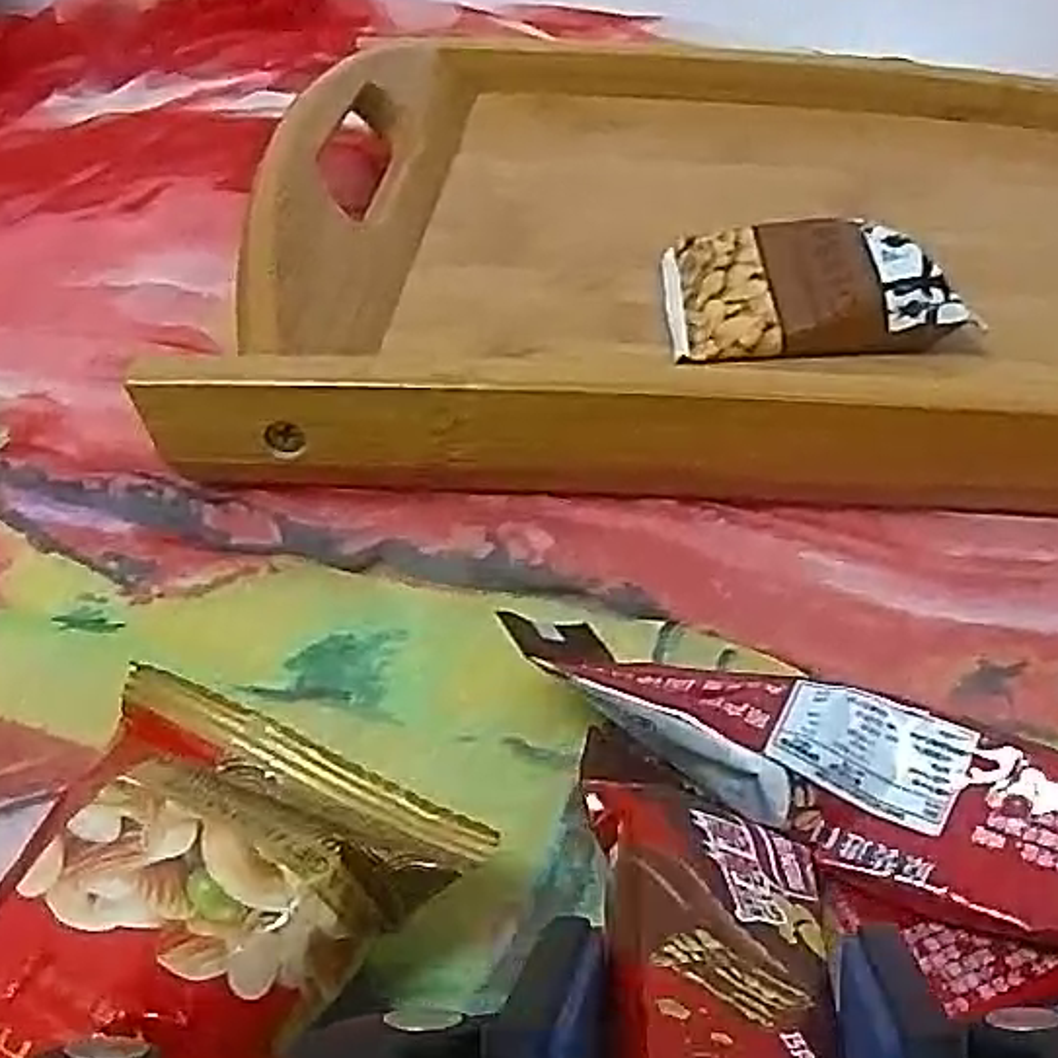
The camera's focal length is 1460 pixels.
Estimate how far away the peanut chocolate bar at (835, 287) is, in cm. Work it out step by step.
Real size ≈ 6.7 cm
Endpoints: (661, 296), (947, 282)
Apparent size = √((947 - 661)² + (296 - 282)²) = 286 px
Distance = focal length × real size / apparent size = 1460 × 6.7 / 286 = 34.2 cm
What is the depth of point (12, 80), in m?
0.538
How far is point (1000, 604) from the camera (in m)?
0.270
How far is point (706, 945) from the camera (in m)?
0.140
